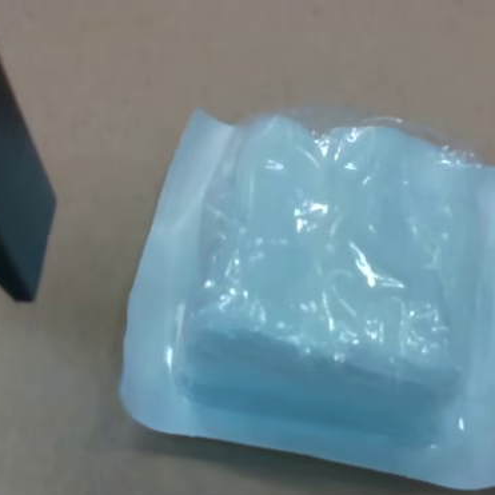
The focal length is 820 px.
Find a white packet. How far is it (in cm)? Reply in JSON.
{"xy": [215, 371], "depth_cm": 14.0}
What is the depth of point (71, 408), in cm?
15.2
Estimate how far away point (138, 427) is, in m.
0.151
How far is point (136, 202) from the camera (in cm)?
17.4
